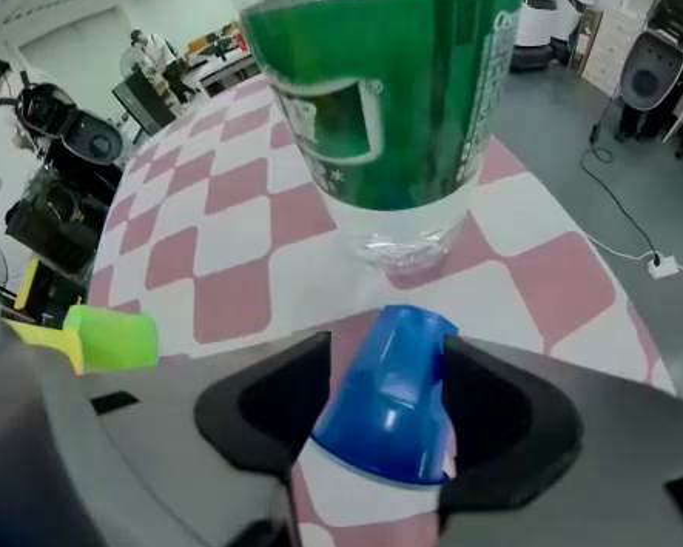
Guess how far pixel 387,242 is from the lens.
Its depth is about 115 millimeters.
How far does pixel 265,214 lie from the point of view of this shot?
The depth is 226 millimeters.
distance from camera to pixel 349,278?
Around 181 millimeters.
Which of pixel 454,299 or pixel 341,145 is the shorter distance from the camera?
The nearer one is pixel 341,145.
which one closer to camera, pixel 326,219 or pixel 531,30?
Pixel 326,219 is nearer the lens.
